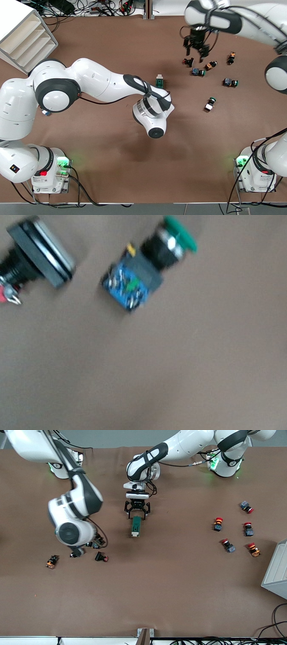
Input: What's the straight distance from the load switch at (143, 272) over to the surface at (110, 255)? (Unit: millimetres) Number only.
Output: 37
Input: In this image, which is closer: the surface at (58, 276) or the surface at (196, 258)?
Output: surface at (58, 276)
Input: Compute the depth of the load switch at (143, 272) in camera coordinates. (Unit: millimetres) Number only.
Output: 259
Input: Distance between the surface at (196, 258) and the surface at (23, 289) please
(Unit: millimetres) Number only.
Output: 145
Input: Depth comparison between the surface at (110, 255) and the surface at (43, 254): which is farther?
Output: surface at (110, 255)
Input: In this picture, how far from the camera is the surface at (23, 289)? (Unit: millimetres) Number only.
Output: 274
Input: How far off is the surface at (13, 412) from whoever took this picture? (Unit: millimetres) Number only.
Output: 303
